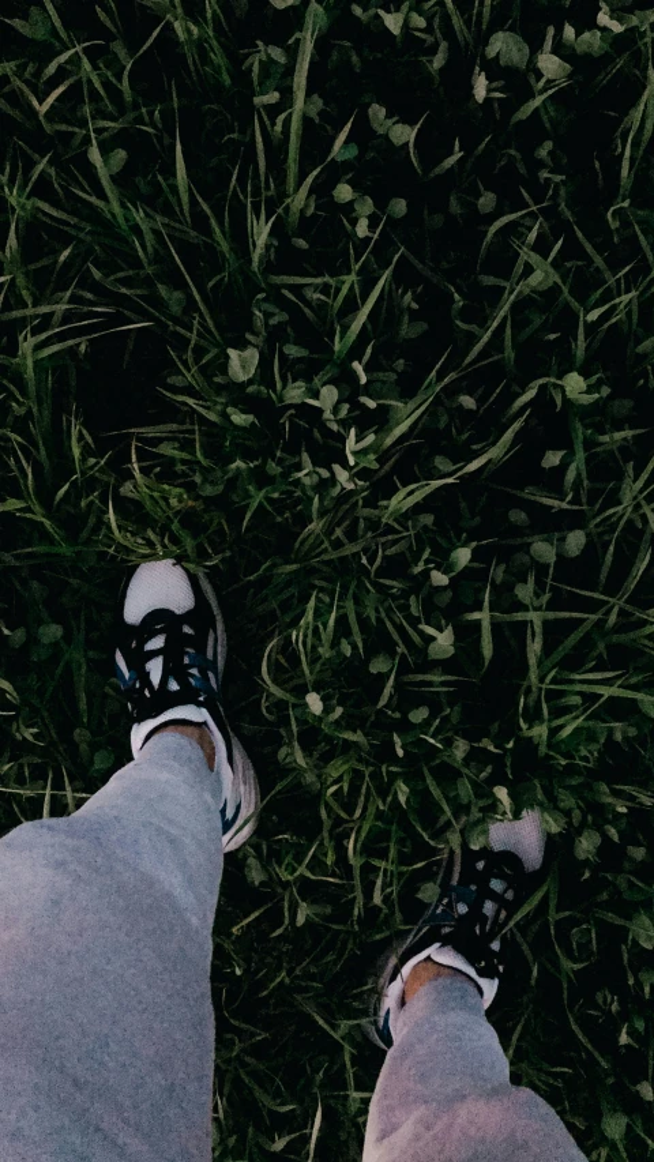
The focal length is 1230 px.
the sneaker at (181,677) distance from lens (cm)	115.7
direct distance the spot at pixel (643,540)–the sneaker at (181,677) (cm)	44.1
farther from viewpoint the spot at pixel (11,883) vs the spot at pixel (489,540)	spot at pixel (489,540)
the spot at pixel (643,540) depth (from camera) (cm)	107.4
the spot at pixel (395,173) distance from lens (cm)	108.3
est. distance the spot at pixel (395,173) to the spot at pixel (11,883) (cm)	67.5
